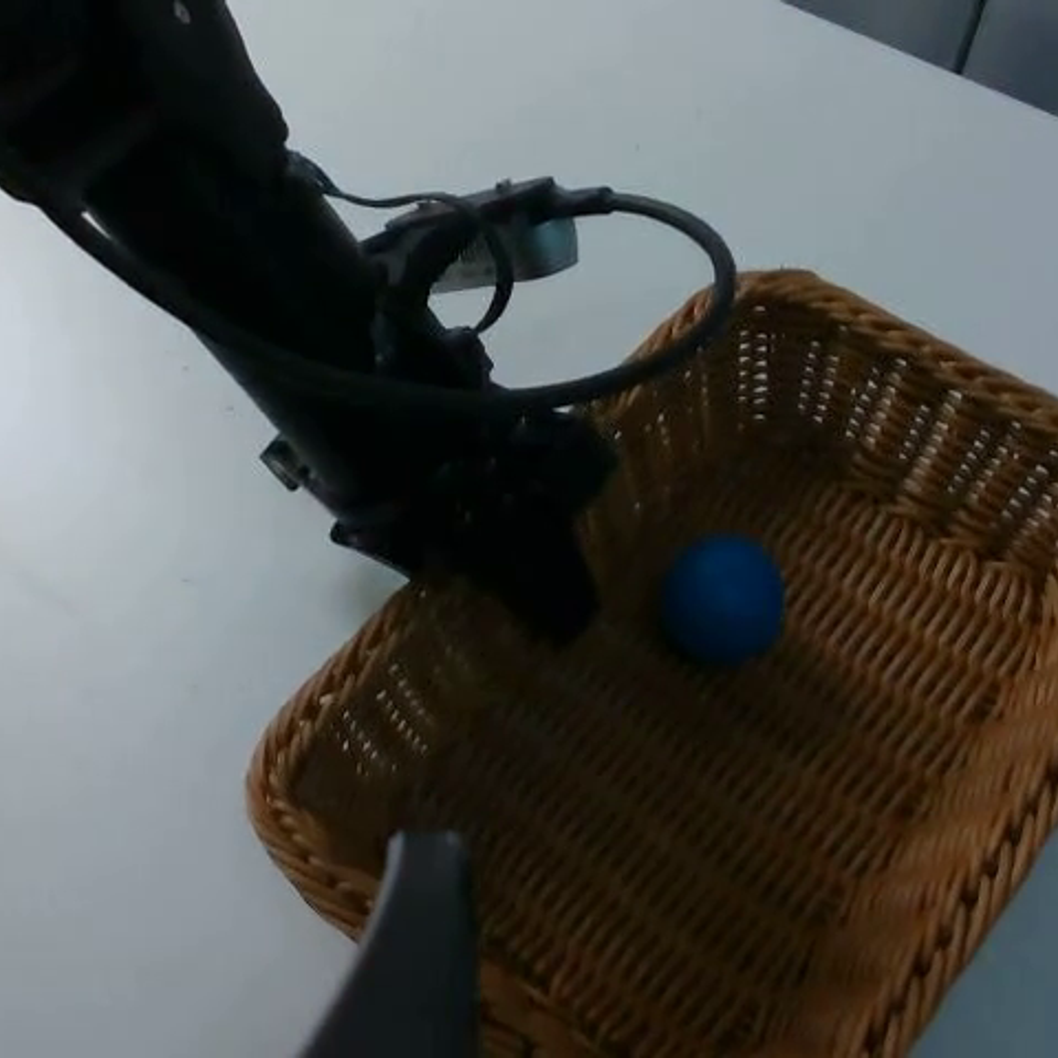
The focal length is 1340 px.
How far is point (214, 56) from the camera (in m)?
0.320
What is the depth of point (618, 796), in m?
0.461
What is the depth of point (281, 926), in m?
0.457
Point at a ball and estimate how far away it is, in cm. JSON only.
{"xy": [721, 600], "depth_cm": 45.3}
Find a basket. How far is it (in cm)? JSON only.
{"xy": [322, 856], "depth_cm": 40.1}
